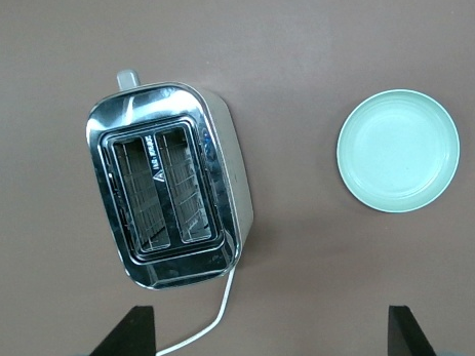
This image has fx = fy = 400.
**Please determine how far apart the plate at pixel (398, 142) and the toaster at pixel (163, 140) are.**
0.37 meters.

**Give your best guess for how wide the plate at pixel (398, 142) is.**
0.20 meters.

